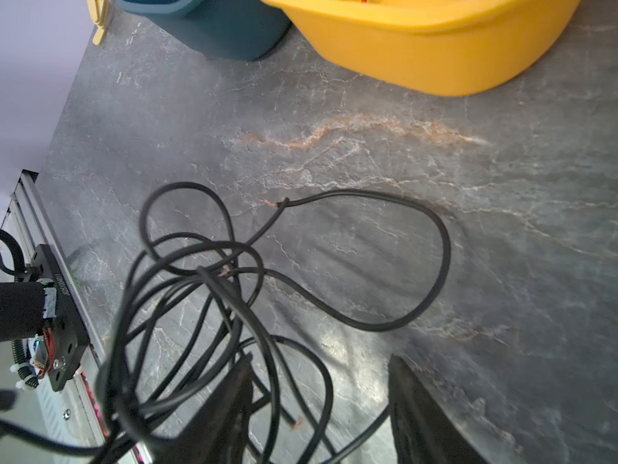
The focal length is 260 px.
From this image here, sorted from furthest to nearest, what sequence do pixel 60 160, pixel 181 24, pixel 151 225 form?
pixel 60 160 > pixel 151 225 > pixel 181 24

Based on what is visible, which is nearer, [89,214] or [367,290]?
[367,290]

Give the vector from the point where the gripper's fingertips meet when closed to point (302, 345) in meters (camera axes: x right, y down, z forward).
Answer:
(-0.006, 0.017, 0.066)

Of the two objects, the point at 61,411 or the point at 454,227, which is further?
the point at 61,411

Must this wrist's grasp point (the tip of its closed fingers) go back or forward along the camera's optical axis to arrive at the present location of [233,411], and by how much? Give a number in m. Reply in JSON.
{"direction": "back", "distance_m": 0.020}

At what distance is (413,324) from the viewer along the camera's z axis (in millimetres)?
130

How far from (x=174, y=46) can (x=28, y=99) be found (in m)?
0.371

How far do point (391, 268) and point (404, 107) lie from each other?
87 mm

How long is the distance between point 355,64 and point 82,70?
0.510 m

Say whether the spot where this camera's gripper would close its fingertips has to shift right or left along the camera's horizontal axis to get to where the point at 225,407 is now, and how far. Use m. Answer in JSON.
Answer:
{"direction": "left", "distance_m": 0.025}

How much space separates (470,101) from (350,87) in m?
0.072

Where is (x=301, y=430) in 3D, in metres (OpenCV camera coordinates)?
(-0.004, 0.108, 0.156)

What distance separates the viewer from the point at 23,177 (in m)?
0.505

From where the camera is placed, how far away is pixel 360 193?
0.500 ft

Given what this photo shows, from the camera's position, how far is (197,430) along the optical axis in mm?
64

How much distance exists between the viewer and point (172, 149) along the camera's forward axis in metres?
0.264

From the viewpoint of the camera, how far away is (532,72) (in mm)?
116

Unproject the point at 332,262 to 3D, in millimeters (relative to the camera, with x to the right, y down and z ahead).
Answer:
(15, 17, 158)

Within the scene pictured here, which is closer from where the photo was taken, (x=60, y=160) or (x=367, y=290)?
(x=367, y=290)

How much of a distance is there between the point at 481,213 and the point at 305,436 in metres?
0.150

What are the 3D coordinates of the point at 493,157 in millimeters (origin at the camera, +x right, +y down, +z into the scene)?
(89, -33, 120)

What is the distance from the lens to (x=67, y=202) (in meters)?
0.385

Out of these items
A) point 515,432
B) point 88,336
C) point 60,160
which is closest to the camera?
point 515,432

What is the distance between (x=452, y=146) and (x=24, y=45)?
648mm

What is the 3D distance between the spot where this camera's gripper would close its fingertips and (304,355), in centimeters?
6.8

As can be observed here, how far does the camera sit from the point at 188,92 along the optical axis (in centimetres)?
26.2

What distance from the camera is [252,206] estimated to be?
0.648 feet
